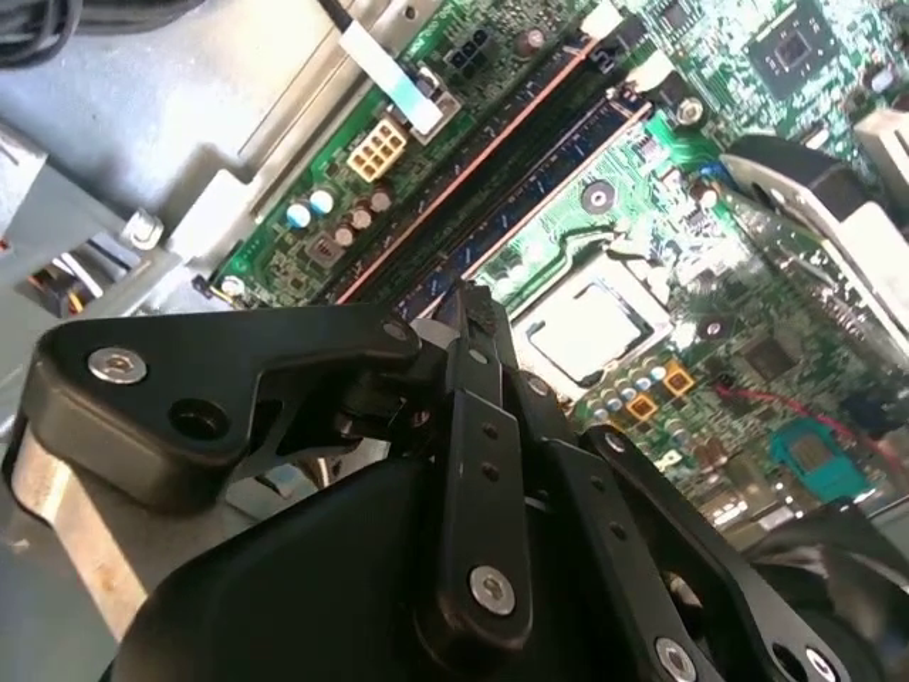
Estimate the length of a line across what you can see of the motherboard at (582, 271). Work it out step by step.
Actual size ≈ 21.2 cm
Endpoints: (218, 271), (899, 271)
Size in pixels = 899 - 218 = 681 px
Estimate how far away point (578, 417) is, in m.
0.244
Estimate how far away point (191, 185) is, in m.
0.211
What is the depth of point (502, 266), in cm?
21.0
